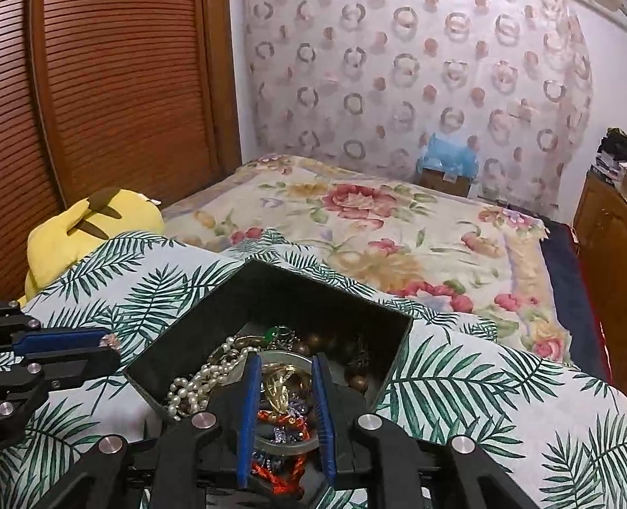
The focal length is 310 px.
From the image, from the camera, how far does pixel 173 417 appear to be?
4.81 inches

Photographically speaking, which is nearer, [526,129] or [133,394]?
[133,394]

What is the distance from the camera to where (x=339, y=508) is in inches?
5.10

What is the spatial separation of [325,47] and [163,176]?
139.5 centimetres

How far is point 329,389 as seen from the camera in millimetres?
94

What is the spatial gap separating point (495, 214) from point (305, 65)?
1517 mm

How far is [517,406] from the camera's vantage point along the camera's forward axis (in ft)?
0.569

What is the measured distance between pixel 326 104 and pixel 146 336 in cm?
199.9

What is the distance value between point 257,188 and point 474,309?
0.866 m

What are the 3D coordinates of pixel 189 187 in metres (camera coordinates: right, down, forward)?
(-0.510, -0.289, 1.190)

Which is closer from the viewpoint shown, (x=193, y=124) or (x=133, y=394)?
(x=133, y=394)

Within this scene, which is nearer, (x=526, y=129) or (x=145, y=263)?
(x=145, y=263)

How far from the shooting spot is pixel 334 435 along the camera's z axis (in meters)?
0.073

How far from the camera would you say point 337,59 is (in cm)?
169.8

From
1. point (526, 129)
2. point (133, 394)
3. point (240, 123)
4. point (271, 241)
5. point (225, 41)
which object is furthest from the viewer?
point (240, 123)

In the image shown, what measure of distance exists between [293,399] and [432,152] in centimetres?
192.2

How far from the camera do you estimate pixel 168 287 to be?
288 millimetres

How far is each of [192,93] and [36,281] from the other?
95.7 centimetres

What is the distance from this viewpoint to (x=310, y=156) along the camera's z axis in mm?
2147

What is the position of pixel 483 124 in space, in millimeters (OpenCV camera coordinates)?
(1061, -826, 1570)

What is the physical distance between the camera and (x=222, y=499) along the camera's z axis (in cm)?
13.1

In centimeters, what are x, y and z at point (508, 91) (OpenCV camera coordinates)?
(118.8, -101.3, 137.9)

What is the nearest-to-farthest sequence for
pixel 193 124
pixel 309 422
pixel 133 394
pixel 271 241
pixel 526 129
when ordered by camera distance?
pixel 309 422
pixel 133 394
pixel 271 241
pixel 193 124
pixel 526 129
